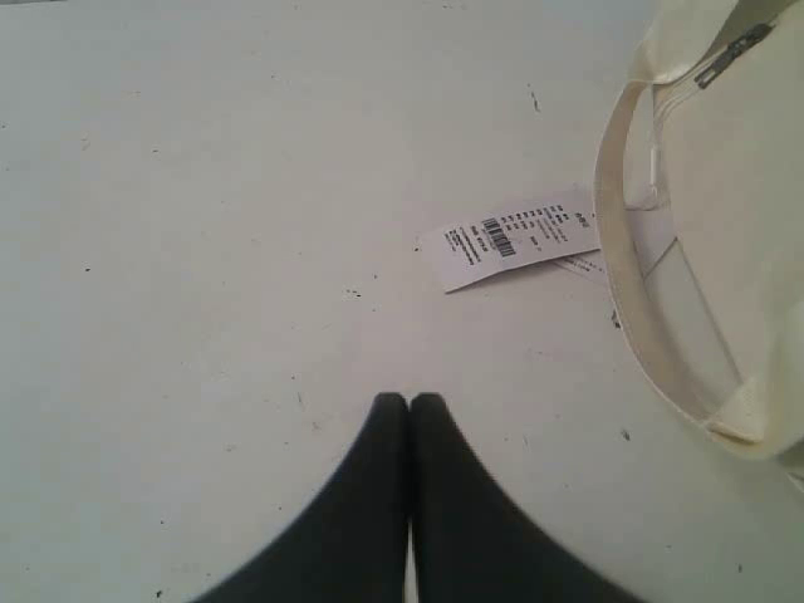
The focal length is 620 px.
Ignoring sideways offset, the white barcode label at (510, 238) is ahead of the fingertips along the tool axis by 23.6 cm.
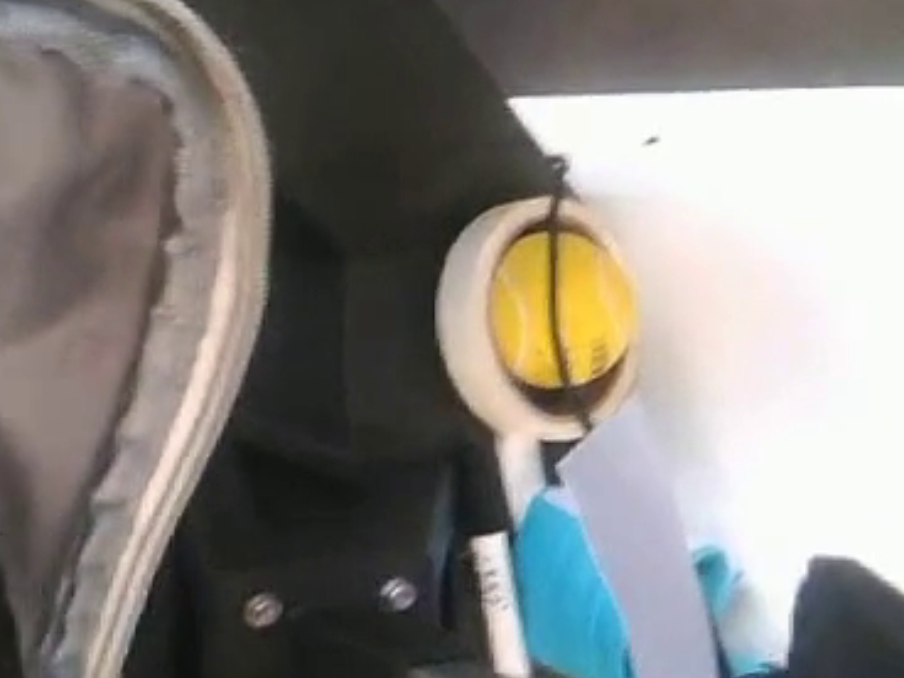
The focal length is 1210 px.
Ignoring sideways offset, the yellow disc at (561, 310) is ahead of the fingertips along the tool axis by 33.1 cm.
